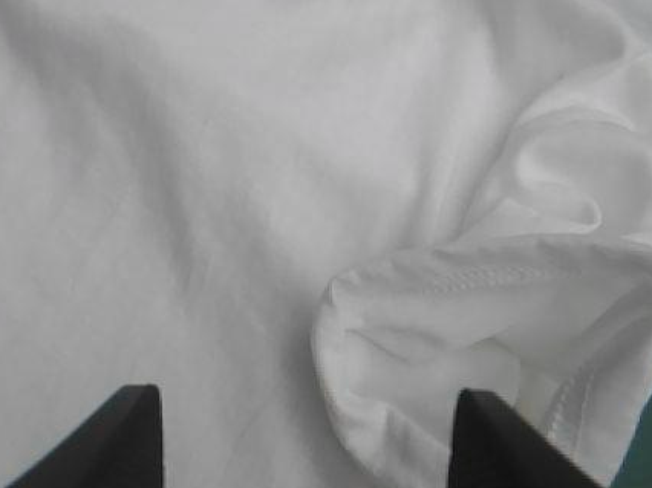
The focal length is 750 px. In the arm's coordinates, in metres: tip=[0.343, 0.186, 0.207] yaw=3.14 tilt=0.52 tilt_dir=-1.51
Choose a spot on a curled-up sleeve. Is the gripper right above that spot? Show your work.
Curled-up sleeve: at (531, 294)
Going straight down, the gripper lands at: (313, 404)
Gap right in the picture ≈ 0.064 m
Gap up in the picture ≈ 0.034 m
Picture right, in the arm's axes = (cos(yaw), sin(yaw)) = (cos(3.14), sin(3.14)) = (-1.000, 0.002)
Picture up, in the arm's axes = (-sin(yaw), cos(yaw)) = (-0.002, -1.000)
Move = gap right · picture right + gap up · picture up = 0.064 · (-1.000, 0.002) + 0.034 · (-0.002, -1.000) = (-0.064, -0.034) m
Goal = tip + move = (0.343, 0.186) + (-0.064, -0.034) = (0.279, 0.152) m
Distance to move = √((-0.064)² + (-0.034)²) = 0.072 m
Lined up (within 0.02 m)? 0.072 ≥ 0.02, so no
